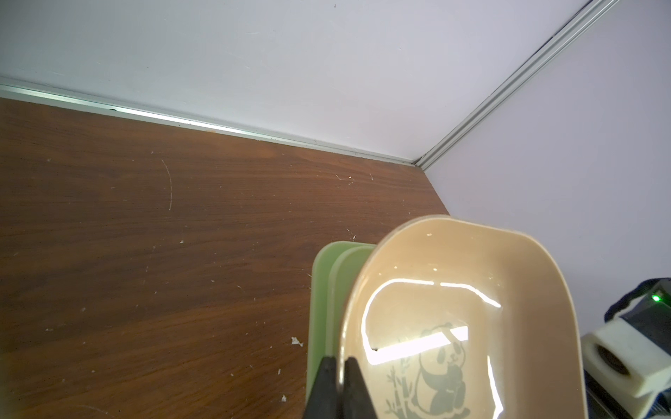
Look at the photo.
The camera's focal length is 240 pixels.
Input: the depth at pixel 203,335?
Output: 219 millimeters
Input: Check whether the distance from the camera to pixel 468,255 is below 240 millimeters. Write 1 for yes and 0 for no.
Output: 1
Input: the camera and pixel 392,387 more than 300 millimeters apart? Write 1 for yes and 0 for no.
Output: 0
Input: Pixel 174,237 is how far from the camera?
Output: 254 millimeters
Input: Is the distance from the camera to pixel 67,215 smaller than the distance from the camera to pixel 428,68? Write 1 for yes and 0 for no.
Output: 1
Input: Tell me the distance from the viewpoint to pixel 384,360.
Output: 121 millimeters
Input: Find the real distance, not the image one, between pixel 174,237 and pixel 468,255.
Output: 278 millimeters
